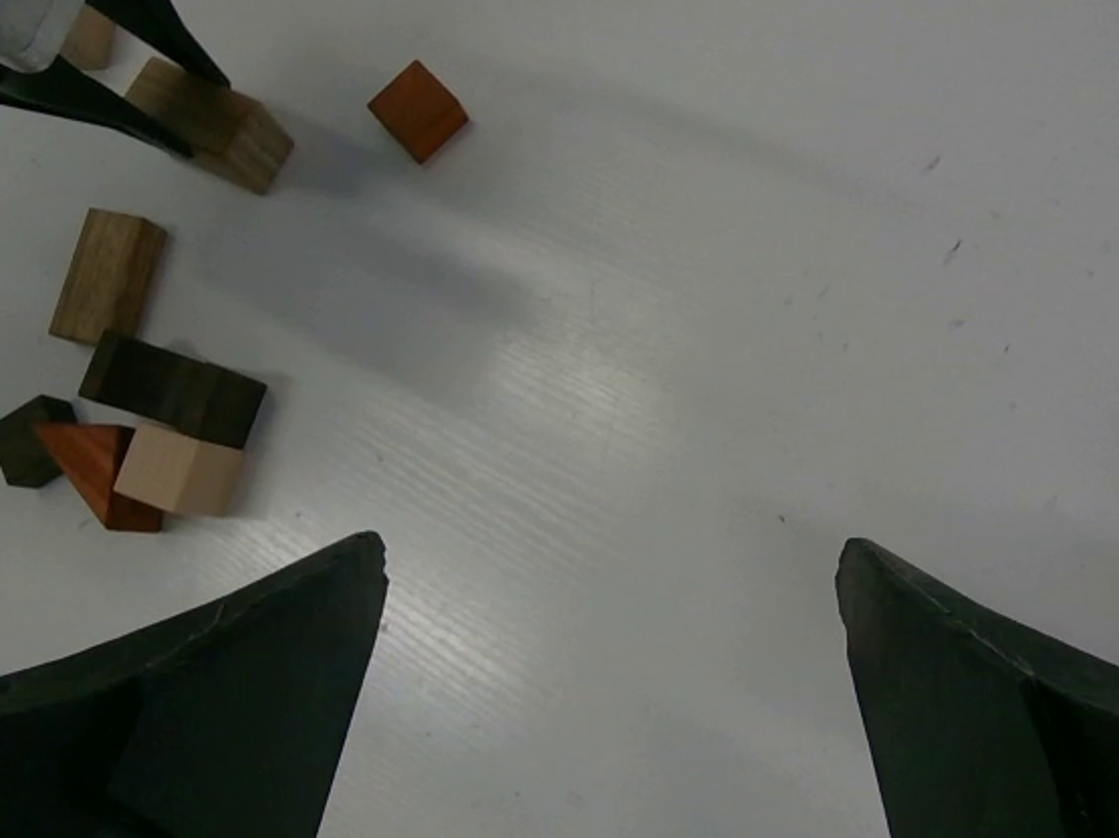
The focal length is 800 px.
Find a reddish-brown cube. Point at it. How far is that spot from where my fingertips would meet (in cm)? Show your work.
Where the fingertips would meet: at (608, 553), depth ≈ 14.9 cm
Reddish-brown cube: at (416, 107), depth ≈ 33.0 cm
Forward = object depth − fingertip depth = 33.0 − 14.9 = 18.1 cm
Right of the fingertips ≈ -8.7 cm
Down from the fingertips ≈ -16.4 cm
Straight-line distance = √(forward² + right² + down²) = √(18.1² + (-8.7)² + (-16.4)²) = 25.9 cm
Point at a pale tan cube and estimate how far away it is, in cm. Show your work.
Position in the image: (180, 474)
Edges: (168, 510), (189, 438)
Size in the image = √((189 − 168)² + (510 − 438)²) = 75 px
Actual size ≈ 2.9 cm
Depth = focal length × actual size ÷ size in the image = 800 × 2.9 ÷ 75 = 30.9 cm
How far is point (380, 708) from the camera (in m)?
0.310
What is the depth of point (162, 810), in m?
0.082
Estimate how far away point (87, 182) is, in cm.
36.6
